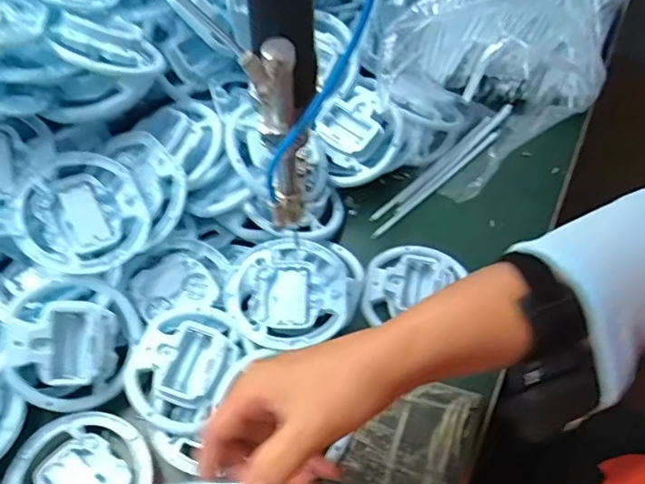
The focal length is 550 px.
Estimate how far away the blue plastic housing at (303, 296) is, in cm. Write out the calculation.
Edges: (226, 296), (359, 296)
Real span ≈ 11.6 cm
Span in the image = 359 - 226 = 133 px
Depth = focal length · real span / span in the image = 550 · 11.6 / 133 = 48.0 cm
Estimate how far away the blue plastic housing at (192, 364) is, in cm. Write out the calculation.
Edges: (218, 308), (146, 421)
Real span ≈ 10.7 cm
Span in the image = √((218 - 146)² + (421 - 308)²) = 134 px
Depth = focal length · real span / span in the image = 550 · 10.7 / 134 = 43.9 cm
